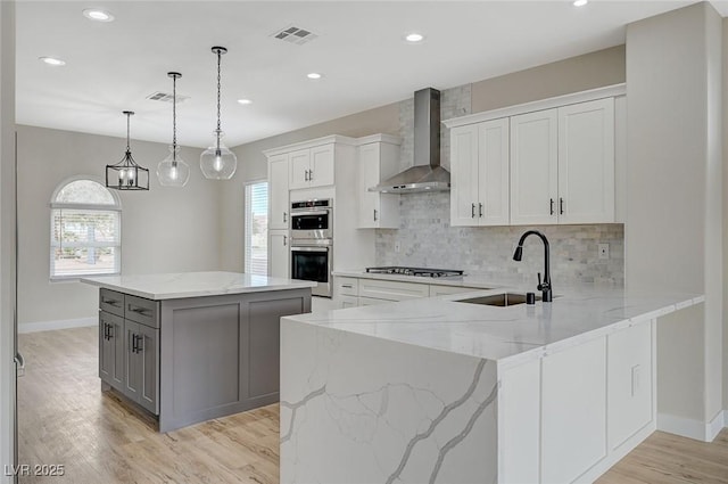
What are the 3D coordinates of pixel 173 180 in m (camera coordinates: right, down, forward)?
(-1.55, -0.50, 4.14)

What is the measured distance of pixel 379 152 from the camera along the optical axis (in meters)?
5.25

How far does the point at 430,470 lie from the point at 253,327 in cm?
233

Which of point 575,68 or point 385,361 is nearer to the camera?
point 385,361

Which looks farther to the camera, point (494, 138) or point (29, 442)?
point (494, 138)

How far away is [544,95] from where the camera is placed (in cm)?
429

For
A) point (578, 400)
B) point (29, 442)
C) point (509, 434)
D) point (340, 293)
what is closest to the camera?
point (509, 434)

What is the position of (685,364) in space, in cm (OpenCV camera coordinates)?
(204, 78, 322)

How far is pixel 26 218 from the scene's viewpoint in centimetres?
652

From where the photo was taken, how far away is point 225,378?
3531 millimetres

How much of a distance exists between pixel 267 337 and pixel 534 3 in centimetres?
287

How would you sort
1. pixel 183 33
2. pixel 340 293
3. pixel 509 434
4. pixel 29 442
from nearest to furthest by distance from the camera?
pixel 509 434 < pixel 29 442 < pixel 183 33 < pixel 340 293

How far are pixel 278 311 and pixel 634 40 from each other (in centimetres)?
312

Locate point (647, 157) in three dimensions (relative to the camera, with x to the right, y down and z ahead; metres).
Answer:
(1.86, -0.55, 3.33)

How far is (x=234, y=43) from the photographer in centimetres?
382

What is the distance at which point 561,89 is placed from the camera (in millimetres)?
4184

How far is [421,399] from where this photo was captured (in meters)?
1.56

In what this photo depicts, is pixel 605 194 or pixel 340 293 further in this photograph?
pixel 340 293

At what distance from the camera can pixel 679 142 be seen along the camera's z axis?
10.5ft

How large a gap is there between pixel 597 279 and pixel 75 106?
555cm

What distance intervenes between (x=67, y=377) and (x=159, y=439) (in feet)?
6.32

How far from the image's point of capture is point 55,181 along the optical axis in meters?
6.74

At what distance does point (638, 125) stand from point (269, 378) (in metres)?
3.12
